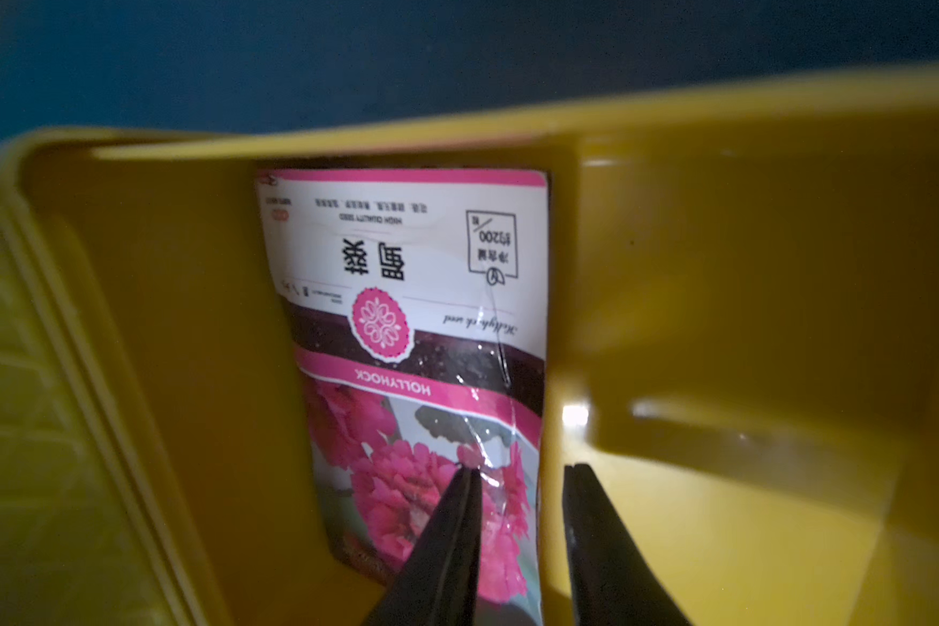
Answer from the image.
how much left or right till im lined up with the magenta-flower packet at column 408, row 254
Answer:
Maybe 32 mm to the left.
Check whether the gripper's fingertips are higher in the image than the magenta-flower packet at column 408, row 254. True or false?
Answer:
False.
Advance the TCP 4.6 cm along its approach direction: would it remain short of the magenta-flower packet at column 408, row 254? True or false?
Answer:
False
